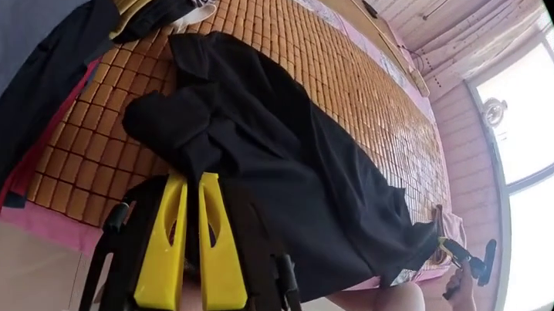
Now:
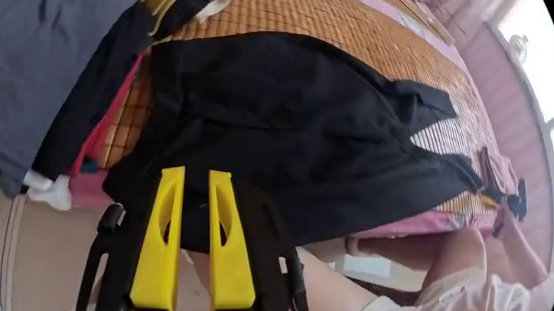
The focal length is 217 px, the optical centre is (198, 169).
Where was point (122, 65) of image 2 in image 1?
[62, 80]
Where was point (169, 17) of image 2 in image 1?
[140, 18]
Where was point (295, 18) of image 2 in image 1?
[283, 47]
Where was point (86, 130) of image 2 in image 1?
[7, 163]
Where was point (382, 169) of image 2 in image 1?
[342, 231]
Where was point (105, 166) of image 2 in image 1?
[33, 199]
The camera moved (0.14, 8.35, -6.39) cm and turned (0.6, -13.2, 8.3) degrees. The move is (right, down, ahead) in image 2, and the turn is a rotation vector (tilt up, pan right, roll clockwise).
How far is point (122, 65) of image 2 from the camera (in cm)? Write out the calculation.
Same point in image 1: (62, 80)
Lens distortion: too large to triangulate
Estimated depth ~ 30.9 cm
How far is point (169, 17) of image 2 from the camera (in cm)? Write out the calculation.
Same point in image 1: (140, 18)
Lens distortion: too large to triangulate
Estimated depth ~ 41.2 cm
